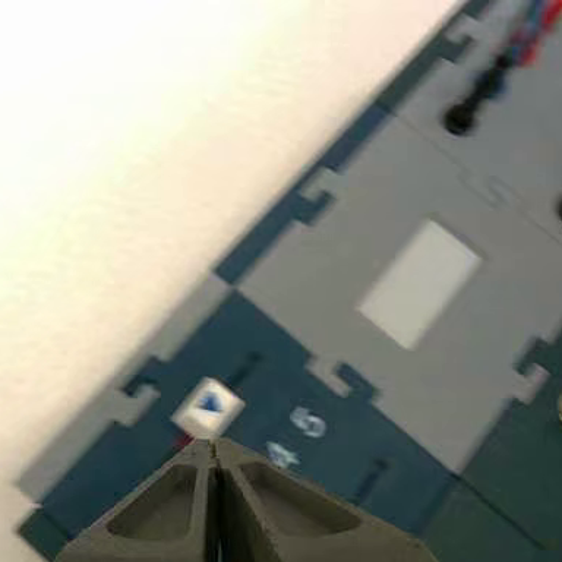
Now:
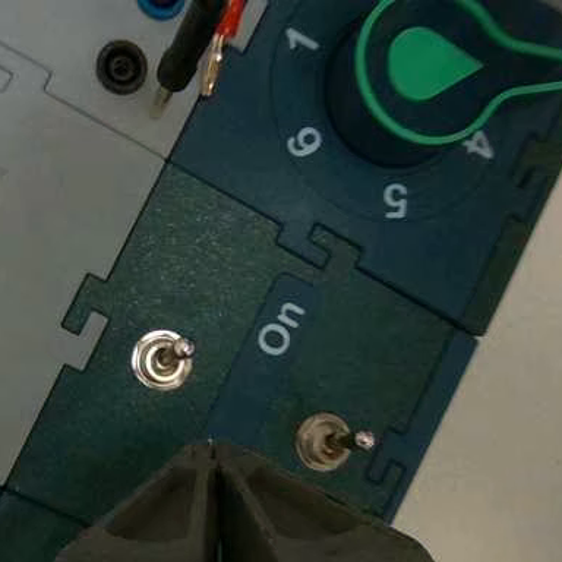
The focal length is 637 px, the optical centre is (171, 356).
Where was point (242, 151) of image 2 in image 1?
out of view
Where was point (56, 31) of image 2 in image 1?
[533, 180]
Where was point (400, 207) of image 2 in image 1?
out of view
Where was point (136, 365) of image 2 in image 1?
out of view
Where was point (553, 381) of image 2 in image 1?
out of view
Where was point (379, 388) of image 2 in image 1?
out of view
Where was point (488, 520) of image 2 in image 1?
out of view
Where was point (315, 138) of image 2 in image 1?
out of view
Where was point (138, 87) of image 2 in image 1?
out of view
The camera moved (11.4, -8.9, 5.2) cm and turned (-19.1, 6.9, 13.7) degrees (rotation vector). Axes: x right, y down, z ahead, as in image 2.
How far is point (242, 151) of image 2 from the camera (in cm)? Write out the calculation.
Same point in image 1: out of view, so can't triangulate
Depth ≈ 17.7 cm
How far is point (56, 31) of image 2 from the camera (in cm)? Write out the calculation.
Same point in image 1: (533, 180)
Lens distortion: small
Without the rotation = (533, 180) rotated by (19.1, -6.9, -13.7) degrees = (410, -150)
Shift in x = 410 - 56 = 354 px
Pixels from centre = 410 - 171 = 239 px
Depth = (focal length · move right - pixels from centre · move ahead) / shift = (637 · 11.4 - 239 · 5.2) / 354 = (7261.8 - 1242.8) / 354 = 6019 / 354 = 17.0 cm
